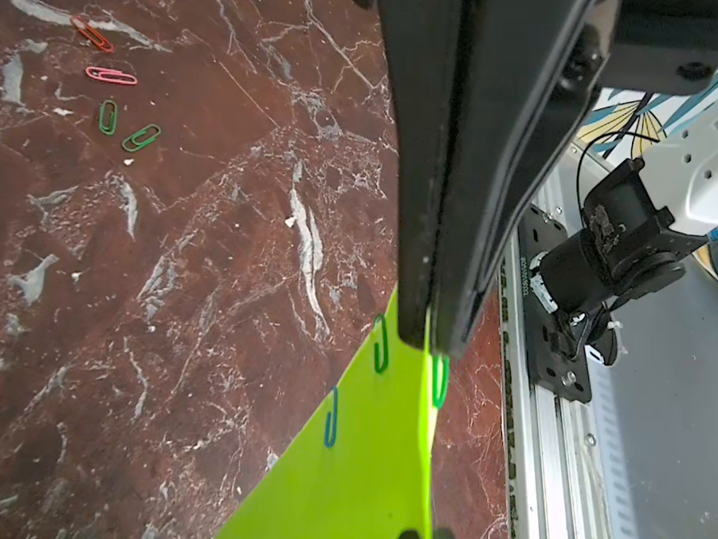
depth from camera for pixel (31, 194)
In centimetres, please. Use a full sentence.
The camera sees pixel (31, 194) at a depth of 28.8 cm.
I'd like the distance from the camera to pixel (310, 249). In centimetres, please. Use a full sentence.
Measured from the camera, pixel (310, 249) is 37.1 cm away.
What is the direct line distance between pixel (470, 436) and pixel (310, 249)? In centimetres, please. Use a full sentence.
The 3D distance between pixel (470, 436) and pixel (310, 249) comes to 16.5 cm.
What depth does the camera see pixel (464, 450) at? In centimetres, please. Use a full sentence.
The image puts pixel (464, 450) at a depth of 36.6 cm.
